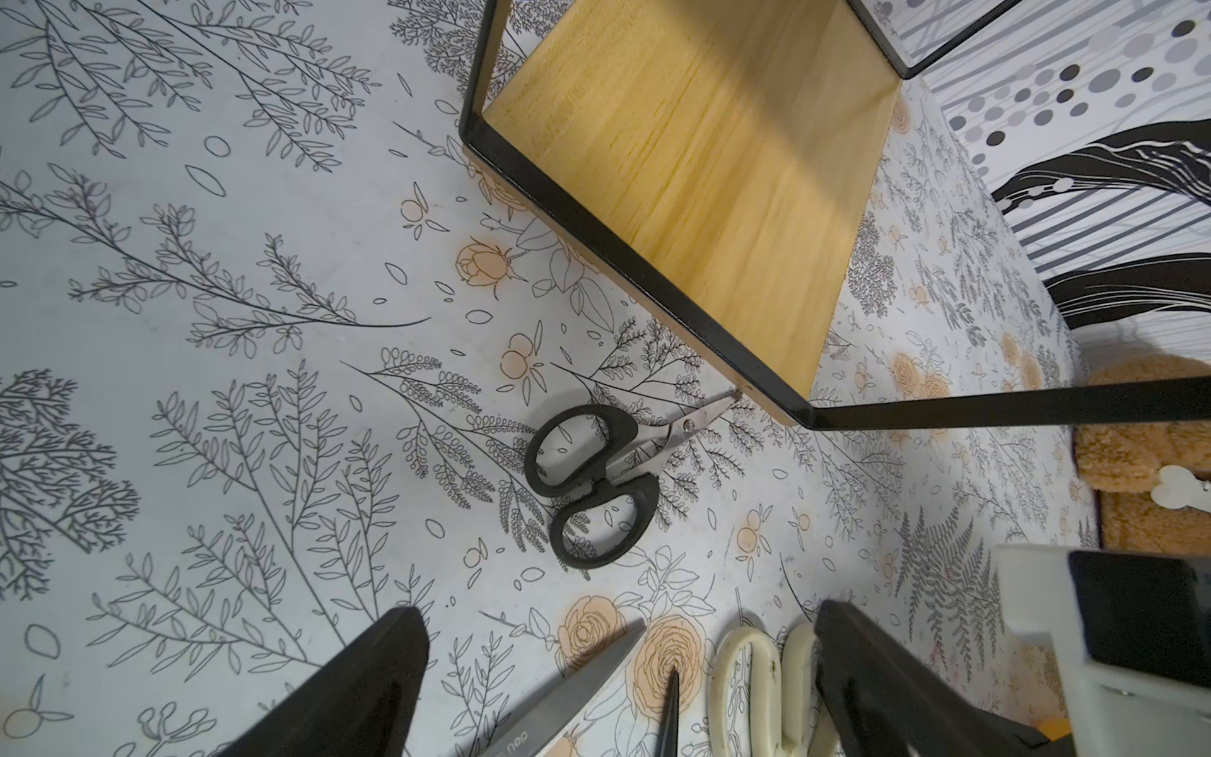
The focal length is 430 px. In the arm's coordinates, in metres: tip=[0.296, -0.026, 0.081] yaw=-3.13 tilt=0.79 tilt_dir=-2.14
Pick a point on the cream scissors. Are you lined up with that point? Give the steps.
Cream scissors: at (779, 734)
Spot straight below the gripper: (517, 558)
Gap right in the picture ≈ 0.127 m
Gap up in the picture ≈ -0.085 m
Picture right, in the arm's axes = (cos(yaw), sin(yaw)) = (cos(-3.13), sin(-3.13)) = (-1.000, -0.012)
Picture up, in the arm's axes = (-sin(yaw), cos(yaw)) = (0.012, -1.000)
Move = gap right × picture right + gap up × picture up = 0.127 × (-1.000, -0.012) + (-0.085) × (0.012, -1.000) = (-0.128, 0.083) m
Goal = tip + move = (0.296, -0.026) + (-0.128, 0.083) = (0.168, 0.057) m
Length of the move = √((-0.128)² + 0.083²) = 0.153 m
Lined up (within 0.02 m)? 0.153 ≥ 0.02, so no
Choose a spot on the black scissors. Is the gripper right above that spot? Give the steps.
Black scissors: at (612, 471)
Spot straight below the gripper: (517, 558)
Gap right in the picture ≈ 0.039 m
Gap up in the picture ≈ 0.029 m
Picture right, in the arm's axes = (cos(yaw), sin(yaw)) = (cos(-3.13), sin(-3.13)) = (-1.000, -0.012)
Picture up, in the arm's axes = (-sin(yaw), cos(yaw)) = (0.012, -1.000)
Move = gap right × picture right + gap up × picture up = 0.039 × (-1.000, -0.012) + 0.029 × (0.012, -1.000) = (-0.039, -0.029) m
Goal = tip + move = (0.296, -0.026) + (-0.039, -0.029) = (0.257, -0.055) m
Length of the move = √((-0.039)² + (-0.029)²) = 0.049 m
Lined up (within 0.02 m)? 0.049 ≥ 0.02, so no
